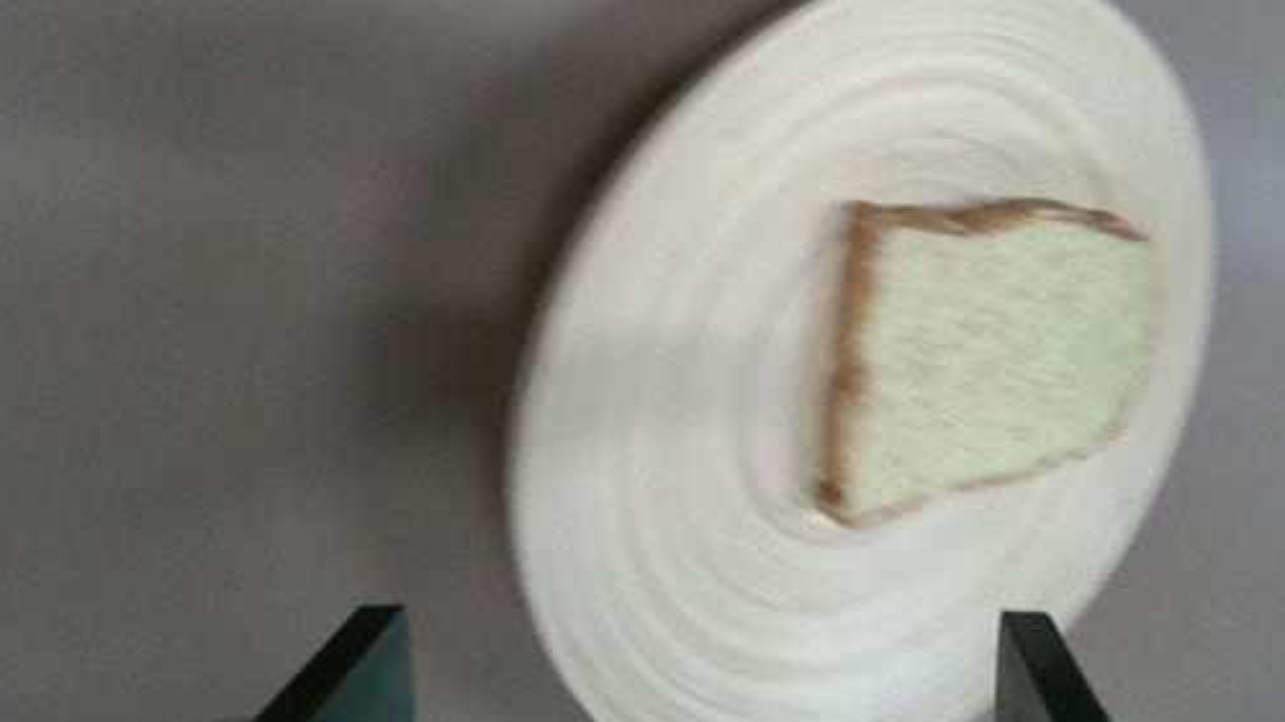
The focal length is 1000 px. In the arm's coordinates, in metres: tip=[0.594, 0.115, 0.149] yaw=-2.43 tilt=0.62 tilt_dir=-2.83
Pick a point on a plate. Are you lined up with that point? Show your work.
Plate: at (710, 438)
Going straight down, the gripper lands at: (435, 372)
Gap right in the image ≈ 0.082 m
Gap up in the image ≈ -0.038 m
Image right, in the arm's axes = (cos(yaw), sin(yaw)) = (cos(-2.43), sin(-2.43)) = (-0.757, -0.653)
Image up, in the arm's axes = (-sin(yaw), cos(yaw)) = (0.653, -0.757)
Move = gap right × image right + gap up × image up = 0.082 × (-0.757, -0.653) + (-0.038) × (0.653, -0.757) = (-0.087, -0.025) m
Target = tip + move = (0.594, 0.115) + (-0.087, -0.025) = (0.507, 0.090) m
Distance to move = √((-0.087)² + (-0.025)²) = 0.091 m
Lined up (within 0.02 m)? 0.091 ≥ 0.02, so no
